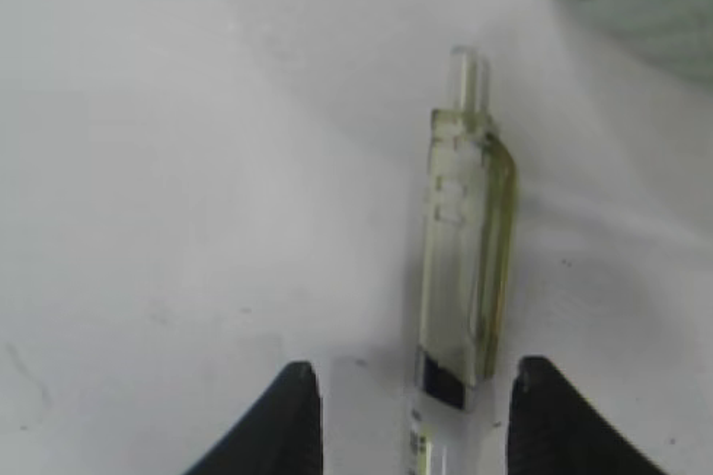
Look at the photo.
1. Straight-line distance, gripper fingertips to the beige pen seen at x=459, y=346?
1.1 cm, roughly.
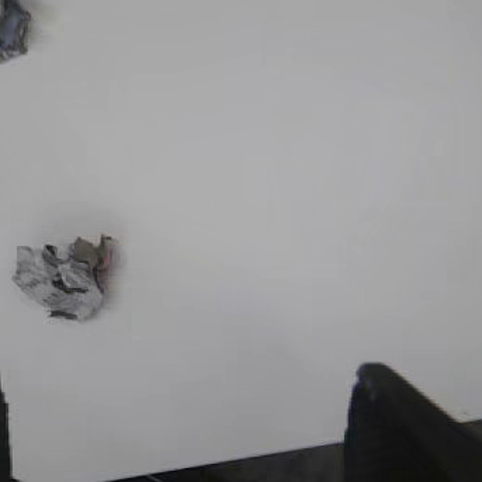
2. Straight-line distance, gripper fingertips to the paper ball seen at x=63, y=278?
22.2 cm, roughly.
